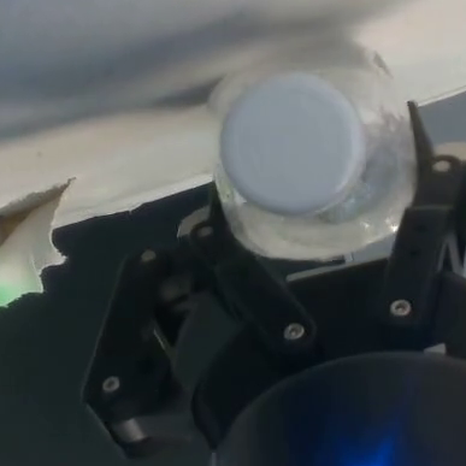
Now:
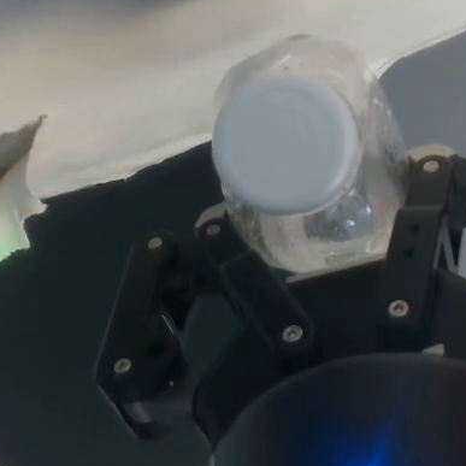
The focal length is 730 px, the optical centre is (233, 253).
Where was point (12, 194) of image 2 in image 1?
[30, 241]
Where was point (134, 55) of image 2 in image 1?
[171, 132]
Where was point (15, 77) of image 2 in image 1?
[56, 157]
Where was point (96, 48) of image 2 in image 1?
[139, 131]
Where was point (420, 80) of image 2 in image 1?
[424, 117]
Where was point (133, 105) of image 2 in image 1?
[156, 162]
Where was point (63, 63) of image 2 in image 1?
[104, 143]
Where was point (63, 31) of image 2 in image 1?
[113, 124]
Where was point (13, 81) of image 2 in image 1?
[54, 159]
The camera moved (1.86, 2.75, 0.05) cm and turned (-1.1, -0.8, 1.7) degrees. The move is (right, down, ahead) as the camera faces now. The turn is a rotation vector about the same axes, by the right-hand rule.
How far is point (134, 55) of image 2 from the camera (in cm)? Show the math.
Same point in image 1: (171, 132)
Lens distortion: small
Without the rotation = (171, 132) rotated by (1.1, 0.8, -1.7) degrees = (177, 119)
Shift in y = 119 - 55 = 64 px
Pixels from centre = 119 - 253 = -134 px
Depth = (focal length × move down - pixels from centre × move ahead) / shift = (730 × 2.75 - (-134) × 0.05) / 64 = (2007.5 - (-6.7)) / 64 = 2014.2 / 64 = 31.5 cm
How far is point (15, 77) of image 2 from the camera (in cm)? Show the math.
Same point in image 1: (56, 157)
Lens distortion: small
Without the rotation = (56, 157) rotated by (1.1, 0.8, -1.7) degrees = (63, 148)
Shift in y = 148 - 77 = 71 px
Pixels from centre = 148 - 253 = -105 px
Depth = (focal length × move down - pixels from centre × move ahead) / shift = (730 × 2.75 - (-105) × 0.05) / 71 = (2007.5 - (-5.25)) / 71 = 2012.75 / 71 = 28.3 cm
